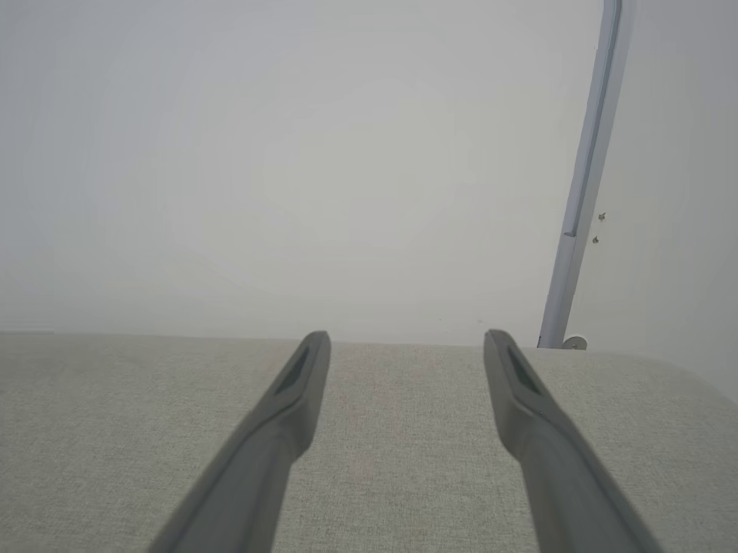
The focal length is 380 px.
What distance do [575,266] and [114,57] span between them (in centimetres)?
70.9

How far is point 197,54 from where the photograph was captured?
0.479 metres

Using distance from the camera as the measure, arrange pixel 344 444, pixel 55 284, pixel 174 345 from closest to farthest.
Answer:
pixel 344 444 → pixel 174 345 → pixel 55 284

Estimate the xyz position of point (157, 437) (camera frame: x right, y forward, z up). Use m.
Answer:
(-0.170, 0.315, -0.130)

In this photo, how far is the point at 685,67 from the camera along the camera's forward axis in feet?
1.564

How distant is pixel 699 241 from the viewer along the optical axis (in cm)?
56.8

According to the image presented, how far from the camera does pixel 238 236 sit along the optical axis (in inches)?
22.42

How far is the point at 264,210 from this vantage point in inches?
21.82

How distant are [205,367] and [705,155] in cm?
73.8

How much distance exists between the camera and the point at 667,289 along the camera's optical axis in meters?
0.601

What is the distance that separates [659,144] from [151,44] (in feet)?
2.309

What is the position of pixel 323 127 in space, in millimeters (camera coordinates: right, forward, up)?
(-61, 510, 201)

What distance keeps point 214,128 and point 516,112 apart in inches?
16.01

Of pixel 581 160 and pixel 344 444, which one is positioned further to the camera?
pixel 581 160

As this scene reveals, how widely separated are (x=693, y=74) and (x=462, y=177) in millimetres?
355

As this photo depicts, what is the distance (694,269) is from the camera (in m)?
0.586

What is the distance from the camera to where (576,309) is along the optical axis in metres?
0.618

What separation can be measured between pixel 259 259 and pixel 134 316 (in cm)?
22.9

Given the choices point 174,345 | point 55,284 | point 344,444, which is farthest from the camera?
point 55,284

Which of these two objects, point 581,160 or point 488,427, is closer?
point 488,427

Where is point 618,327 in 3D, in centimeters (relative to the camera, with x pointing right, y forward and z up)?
(43.7, 62.9, -9.0)

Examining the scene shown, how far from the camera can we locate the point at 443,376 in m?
0.377
